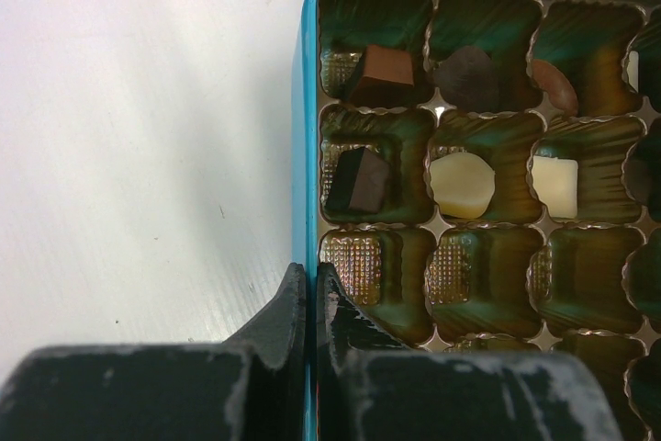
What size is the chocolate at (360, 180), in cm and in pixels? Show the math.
Actual span ≈ 2.8 cm
Edges: (352, 210), (369, 150)
Apparent span = √((369 − 352)² + (210 − 150)²) = 62 px
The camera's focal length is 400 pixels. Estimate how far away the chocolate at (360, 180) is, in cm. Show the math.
Depth = focal length × actual span ÷ apparent span = 400 × 2.8 ÷ 62 = 18.1 cm
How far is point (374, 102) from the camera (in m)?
0.185
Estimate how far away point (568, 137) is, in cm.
19.6
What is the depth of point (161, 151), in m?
0.218
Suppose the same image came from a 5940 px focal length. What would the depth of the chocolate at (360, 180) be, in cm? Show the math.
Depth = focal length × actual span ÷ apparent span = 5940 × 2.8 ÷ 62 = 268.3 cm
